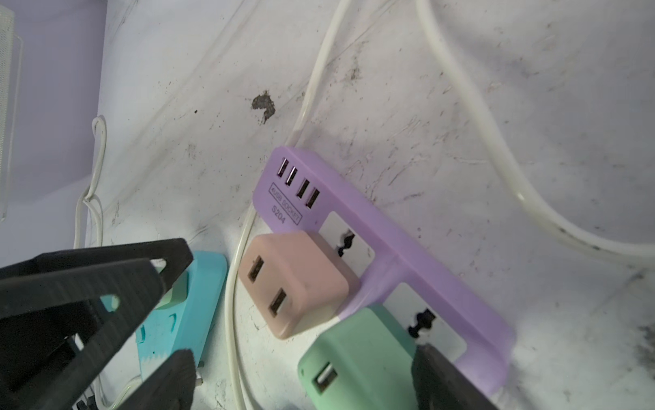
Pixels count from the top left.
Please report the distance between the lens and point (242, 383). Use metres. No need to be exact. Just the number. 0.23
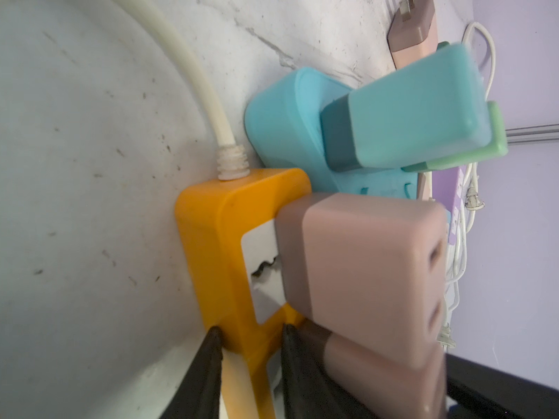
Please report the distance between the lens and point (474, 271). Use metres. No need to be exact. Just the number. 0.69
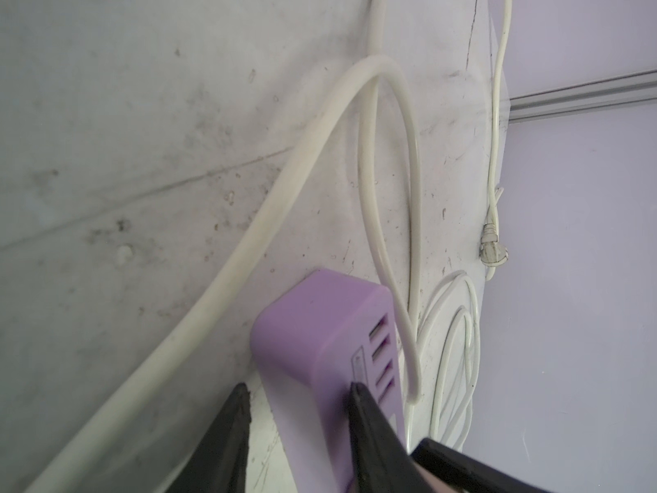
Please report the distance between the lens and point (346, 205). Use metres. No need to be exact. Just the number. 0.14
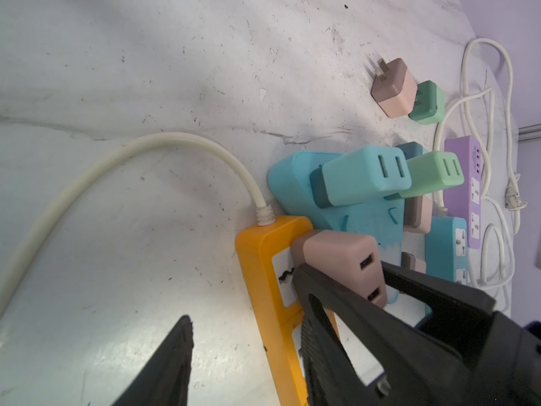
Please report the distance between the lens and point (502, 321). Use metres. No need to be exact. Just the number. 0.12
